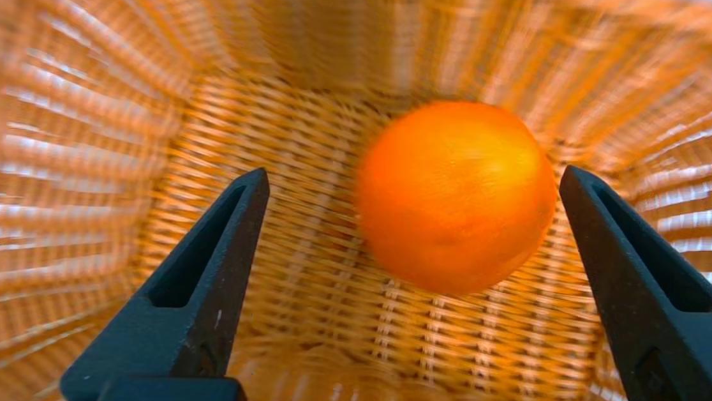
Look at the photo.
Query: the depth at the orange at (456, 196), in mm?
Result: 128 mm
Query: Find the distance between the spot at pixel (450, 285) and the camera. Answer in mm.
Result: 139 mm
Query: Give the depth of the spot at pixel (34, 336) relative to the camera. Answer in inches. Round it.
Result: 6 in
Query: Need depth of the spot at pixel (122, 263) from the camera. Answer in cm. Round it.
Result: 19 cm
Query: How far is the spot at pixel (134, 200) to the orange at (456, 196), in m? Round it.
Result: 0.15 m
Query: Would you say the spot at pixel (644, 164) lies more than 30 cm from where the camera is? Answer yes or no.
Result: no
